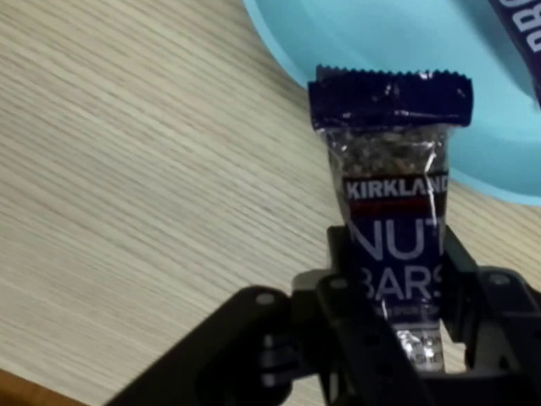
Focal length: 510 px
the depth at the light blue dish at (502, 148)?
approx. 0.207 meters

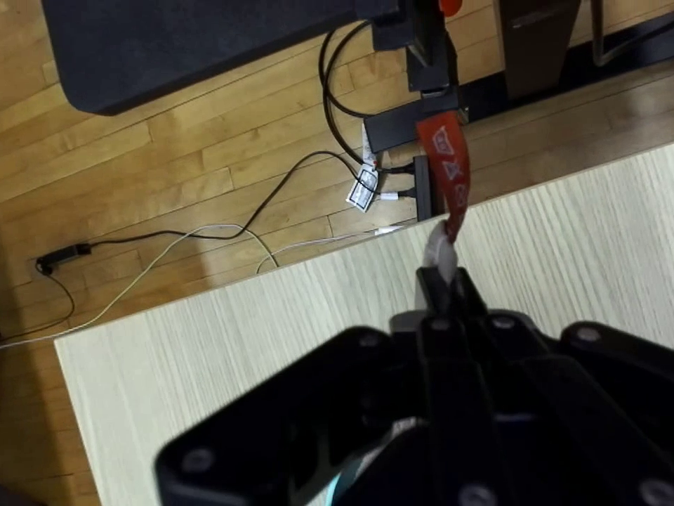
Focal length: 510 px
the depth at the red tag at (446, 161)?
approx. 0.172 meters

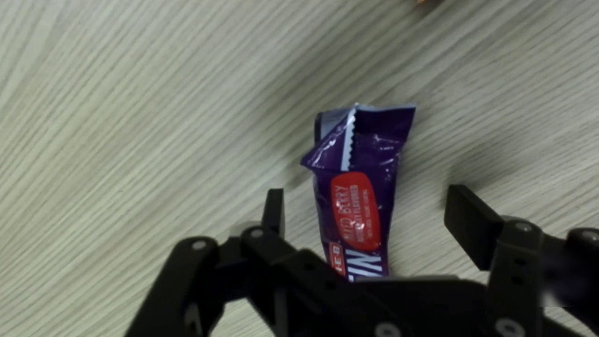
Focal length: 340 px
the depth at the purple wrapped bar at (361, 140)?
approx. 0.142 meters

